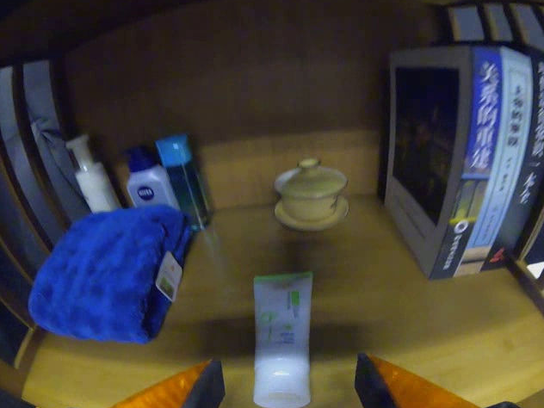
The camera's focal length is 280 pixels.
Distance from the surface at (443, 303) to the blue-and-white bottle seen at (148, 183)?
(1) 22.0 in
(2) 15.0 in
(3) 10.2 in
2
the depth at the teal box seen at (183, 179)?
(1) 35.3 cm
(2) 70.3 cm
1
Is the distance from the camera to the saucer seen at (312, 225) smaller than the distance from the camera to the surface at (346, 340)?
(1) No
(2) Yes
1
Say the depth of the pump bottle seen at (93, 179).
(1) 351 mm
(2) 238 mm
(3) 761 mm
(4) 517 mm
1
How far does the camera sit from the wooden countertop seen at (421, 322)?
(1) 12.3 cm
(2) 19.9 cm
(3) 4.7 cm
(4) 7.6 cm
2
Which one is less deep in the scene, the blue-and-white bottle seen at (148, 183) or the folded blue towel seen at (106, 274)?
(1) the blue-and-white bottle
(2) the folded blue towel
2
